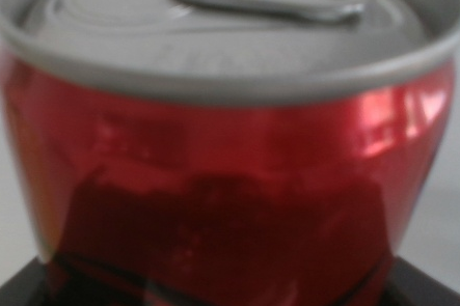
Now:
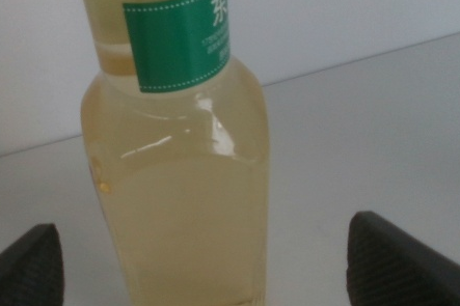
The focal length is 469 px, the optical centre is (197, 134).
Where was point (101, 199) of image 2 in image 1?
out of view
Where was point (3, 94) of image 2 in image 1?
out of view
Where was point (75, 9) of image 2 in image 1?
out of view
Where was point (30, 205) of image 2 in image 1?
out of view
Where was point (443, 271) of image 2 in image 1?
on the gripper
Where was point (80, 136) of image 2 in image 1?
out of view
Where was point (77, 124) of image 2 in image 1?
out of view
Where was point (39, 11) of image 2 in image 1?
out of view
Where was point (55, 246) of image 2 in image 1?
on the gripper
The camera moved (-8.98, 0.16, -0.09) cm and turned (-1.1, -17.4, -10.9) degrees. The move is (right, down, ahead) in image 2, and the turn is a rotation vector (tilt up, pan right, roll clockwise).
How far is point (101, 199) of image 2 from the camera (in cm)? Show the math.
Same point in image 1: out of view, so can't triangulate
Depth: about 30.8 cm
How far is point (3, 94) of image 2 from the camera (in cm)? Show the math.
Same point in image 1: out of view, so can't triangulate
Depth: about 32.9 cm
